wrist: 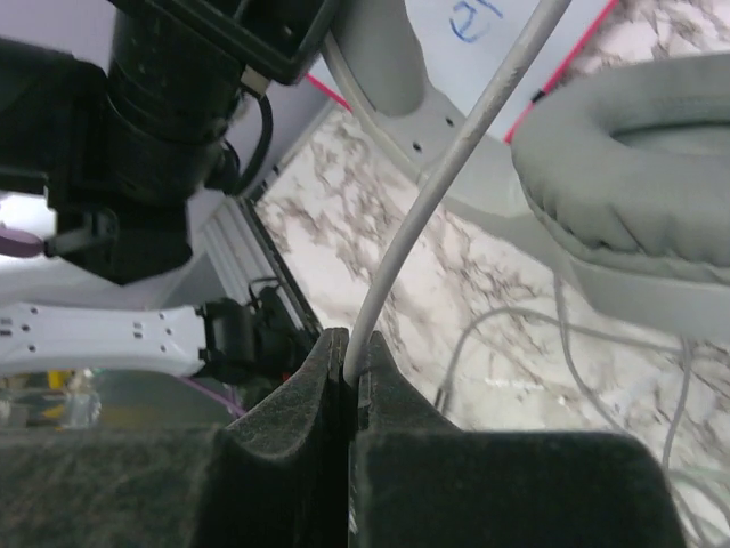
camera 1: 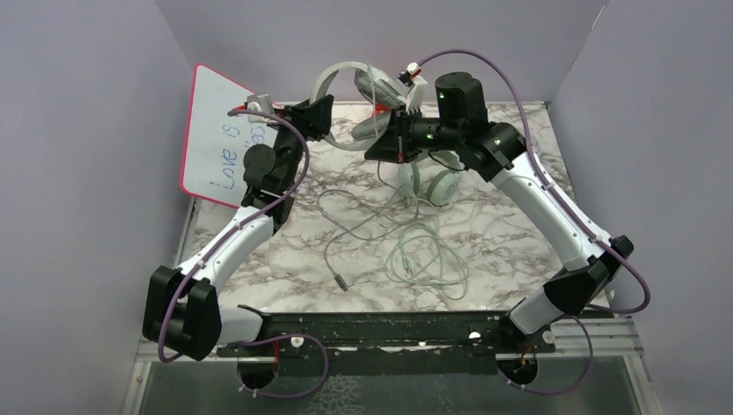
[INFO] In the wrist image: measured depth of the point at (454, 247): 54.1 centimeters
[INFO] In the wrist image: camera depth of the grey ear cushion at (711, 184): 10.4 centimeters
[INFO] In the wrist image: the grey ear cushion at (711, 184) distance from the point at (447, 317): 43.0 centimeters
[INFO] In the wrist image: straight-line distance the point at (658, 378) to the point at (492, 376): 14.6 centimeters
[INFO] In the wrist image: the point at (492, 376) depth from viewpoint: 48.6 centimeters
